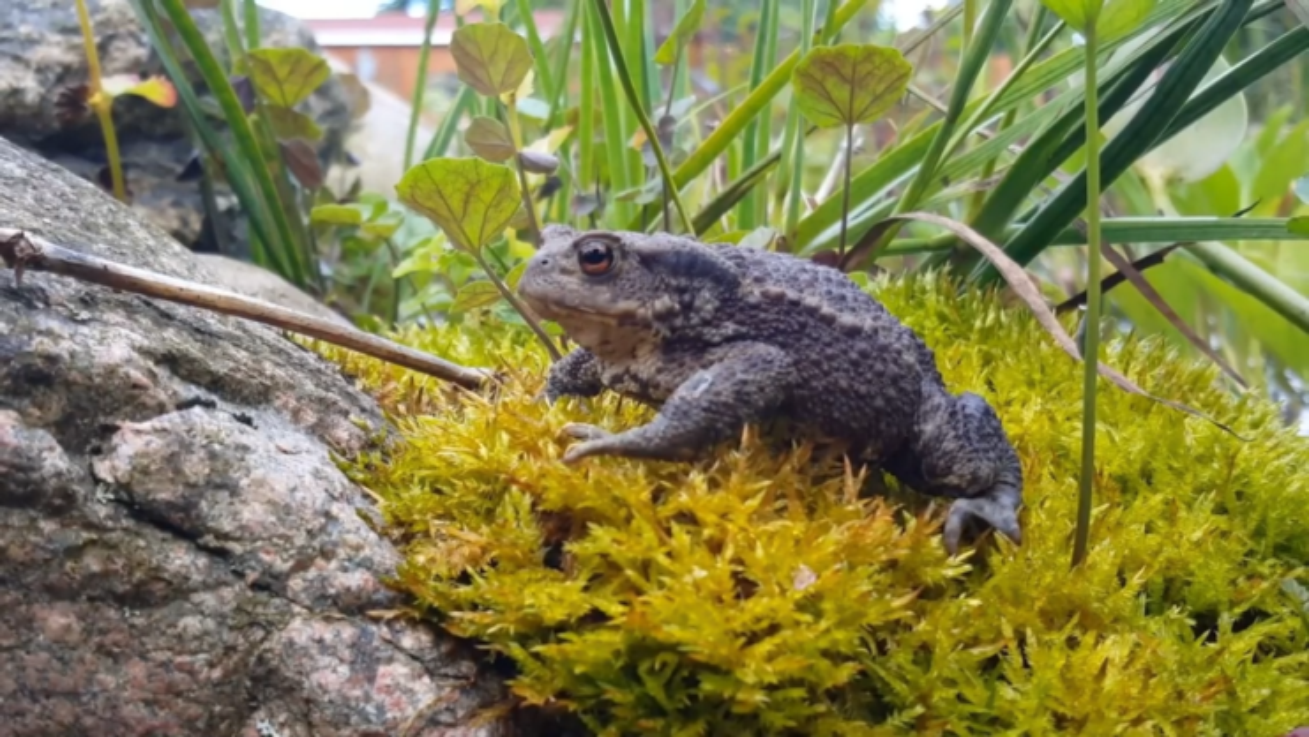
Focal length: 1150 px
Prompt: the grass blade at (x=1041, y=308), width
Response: 3 mm

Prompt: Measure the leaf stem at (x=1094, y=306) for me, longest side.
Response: 83 mm

